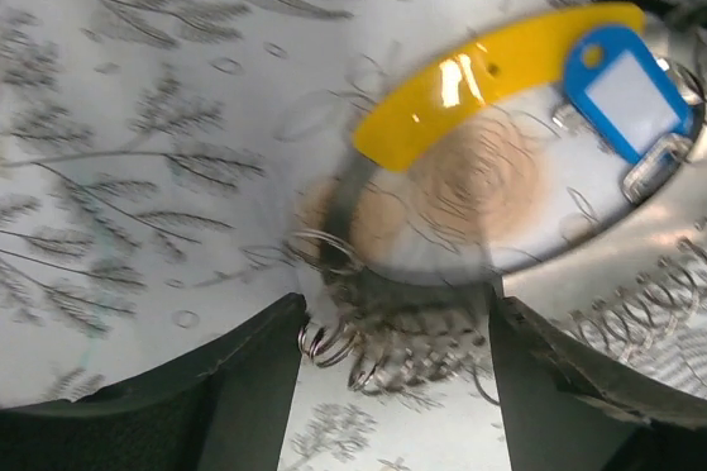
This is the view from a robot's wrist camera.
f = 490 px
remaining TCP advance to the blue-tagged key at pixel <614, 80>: 39 millimetres
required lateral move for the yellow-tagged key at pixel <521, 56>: Right
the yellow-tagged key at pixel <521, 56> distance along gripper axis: 42 millimetres
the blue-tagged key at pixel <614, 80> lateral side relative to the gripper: Right
